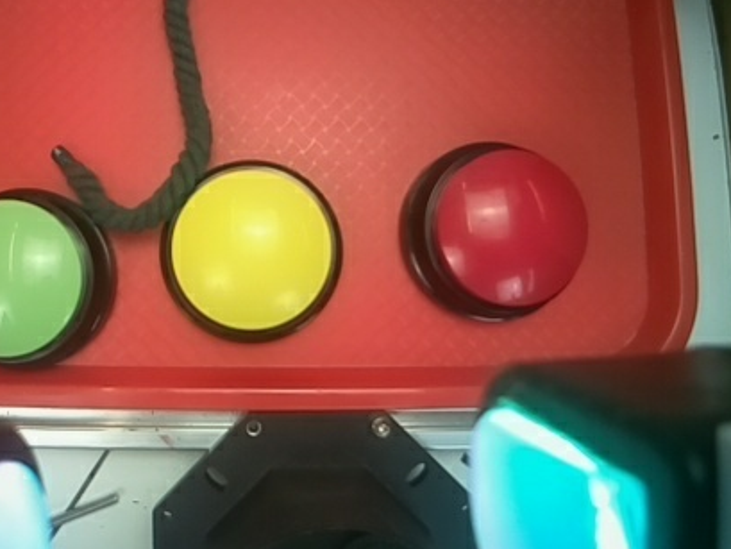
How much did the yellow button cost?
The price of the yellow button cannot be determined from the photo.
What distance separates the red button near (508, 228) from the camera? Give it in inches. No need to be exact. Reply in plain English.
Roughly 10 inches from the viewpoint.
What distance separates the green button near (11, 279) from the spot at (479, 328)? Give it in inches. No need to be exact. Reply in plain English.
approx 9 inches
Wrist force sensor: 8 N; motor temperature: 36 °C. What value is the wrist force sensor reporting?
It is reporting 8 N.
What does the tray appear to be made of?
The tray appears to be made of plastic.
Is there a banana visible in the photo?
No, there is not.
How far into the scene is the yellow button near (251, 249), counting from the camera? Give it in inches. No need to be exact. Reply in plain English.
It's roughly 10 inches from the lens.
